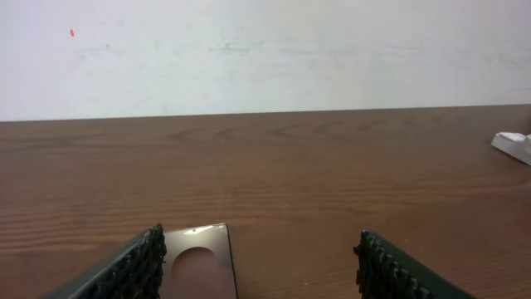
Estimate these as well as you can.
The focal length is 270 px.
Q1. vertical gripper-frame offset to the phone near <199, 262>? (in millimetres)
A1. It's 159 mm down.

Q2. how far is the phone near <199, 262> in front of gripper along the direction its pointing
(in millimetres)
A2. Roughly 131 mm ahead of the tips.

Q3. Where's the phone near <199, 262> relative to the claw, left or right?
A3. That's left.

